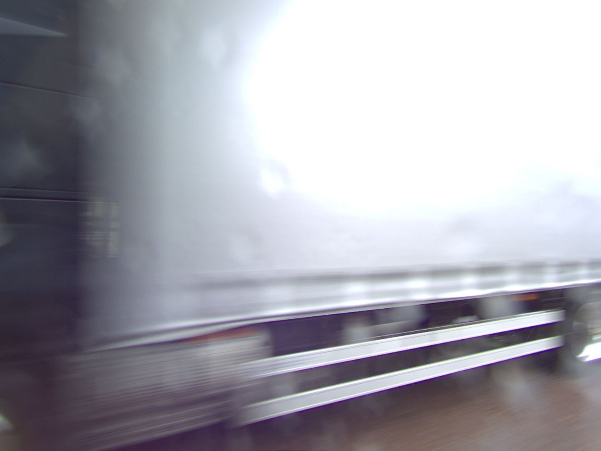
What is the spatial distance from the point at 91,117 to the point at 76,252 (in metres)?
0.61

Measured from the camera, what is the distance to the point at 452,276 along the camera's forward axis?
2914mm

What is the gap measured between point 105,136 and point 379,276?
1.82 metres

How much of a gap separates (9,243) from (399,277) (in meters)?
2.27

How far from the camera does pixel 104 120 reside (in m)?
1.70

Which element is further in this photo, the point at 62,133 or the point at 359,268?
the point at 359,268

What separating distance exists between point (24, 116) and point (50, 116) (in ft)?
0.31

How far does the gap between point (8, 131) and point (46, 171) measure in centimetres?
20

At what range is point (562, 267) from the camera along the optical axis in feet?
12.2

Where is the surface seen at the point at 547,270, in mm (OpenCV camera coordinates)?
(2173, 382, 3341)

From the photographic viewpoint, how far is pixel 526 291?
3309mm

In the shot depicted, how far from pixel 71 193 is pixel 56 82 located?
1.56 ft

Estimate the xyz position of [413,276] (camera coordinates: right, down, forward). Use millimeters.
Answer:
(814, 353, 2700)

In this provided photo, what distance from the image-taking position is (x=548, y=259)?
3.43m

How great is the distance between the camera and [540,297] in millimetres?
3400

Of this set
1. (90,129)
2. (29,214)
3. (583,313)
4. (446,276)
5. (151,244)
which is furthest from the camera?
(583,313)

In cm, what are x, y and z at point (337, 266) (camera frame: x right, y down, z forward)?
(23, 25, 233)

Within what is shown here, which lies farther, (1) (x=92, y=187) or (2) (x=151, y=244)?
(2) (x=151, y=244)

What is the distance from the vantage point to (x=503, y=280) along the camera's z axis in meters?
3.35

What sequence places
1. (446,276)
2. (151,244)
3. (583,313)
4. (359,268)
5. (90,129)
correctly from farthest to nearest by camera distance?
(583,313), (446,276), (359,268), (151,244), (90,129)

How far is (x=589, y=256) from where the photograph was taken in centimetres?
394

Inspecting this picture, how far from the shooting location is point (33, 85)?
61.9 inches

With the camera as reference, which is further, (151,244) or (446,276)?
(446,276)
